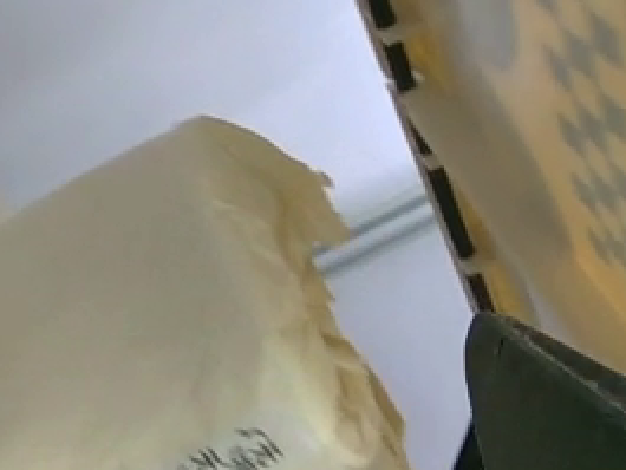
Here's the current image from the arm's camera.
what is distance between the spot at pixel (329, 17) and the spot at pixel (29, 60)
(Unit: cm) -> Approx. 20 cm
Measure the straight-line distance from the spot at pixel (22, 230) to the spot at pixel (242, 329). (Unit: cm) -> Approx. 8 cm
200 cm — is the spot at pixel (388, 301) closer than that to the camera? -> Yes
How much distance lies between the spot at pixel (43, 294) and the spot at pixel (140, 48), point to point in cm? -> Approx. 35 cm
Along the viewing direction, how far away is the spot at pixel (43, 294) in cm? -> Approx. 25 cm
Need to know if the spot at pixel (242, 329) is further from the camera than the spot at pixel (140, 48). -> No
